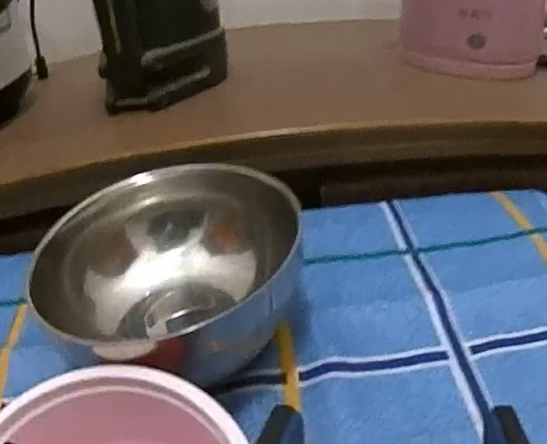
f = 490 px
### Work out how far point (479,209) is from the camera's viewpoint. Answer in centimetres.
31 cm

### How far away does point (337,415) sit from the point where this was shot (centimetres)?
19 cm

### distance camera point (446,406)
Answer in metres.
0.19 m

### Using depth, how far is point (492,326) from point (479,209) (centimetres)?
11 cm

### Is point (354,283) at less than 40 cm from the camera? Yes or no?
Yes

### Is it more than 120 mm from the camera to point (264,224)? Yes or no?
Yes

